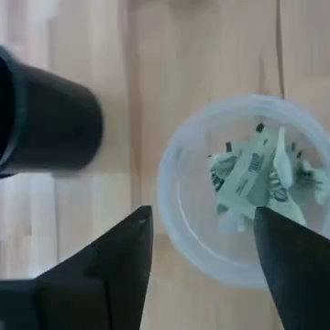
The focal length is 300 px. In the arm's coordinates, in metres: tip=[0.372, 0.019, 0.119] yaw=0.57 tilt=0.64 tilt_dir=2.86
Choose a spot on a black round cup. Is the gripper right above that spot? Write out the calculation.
Black round cup: at (19, 116)
Where the gripper would land: (263, 211)
Gap right in the picture ≈ -0.138 m
Gap up in the picture ≈ 0.064 m
Picture right, in the arm's axes = (cos(yaw), sin(yaw)) = (cos(0.57), sin(0.57)) = (0.842, 0.540)
Picture up, in the arm's axes = (-sin(yaw), cos(yaw)) = (-0.540, 0.842)
Move = gap right · picture right + gap up · picture up = -0.138 · (0.842, 0.540) + 0.064 · (-0.540, 0.842) = (-0.151, -0.021) m
Goal = tip + move = (0.372, 0.019) + (-0.151, -0.021) = (0.221, -0.002) m
Length of the move = √((-0.151)² + (-0.021)²) = 0.152 m
Lined up (within 0.02 m)? 0.152 ≥ 0.02, so no
